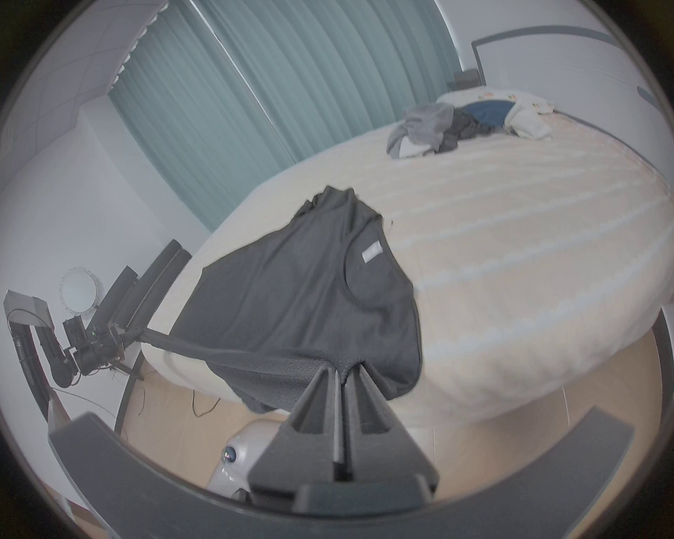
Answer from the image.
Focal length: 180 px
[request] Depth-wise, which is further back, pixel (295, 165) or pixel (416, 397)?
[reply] pixel (295, 165)
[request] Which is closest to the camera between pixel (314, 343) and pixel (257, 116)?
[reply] pixel (314, 343)
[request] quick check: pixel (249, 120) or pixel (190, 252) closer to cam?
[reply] pixel (249, 120)
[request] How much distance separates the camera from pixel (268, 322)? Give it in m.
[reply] 0.26 meters
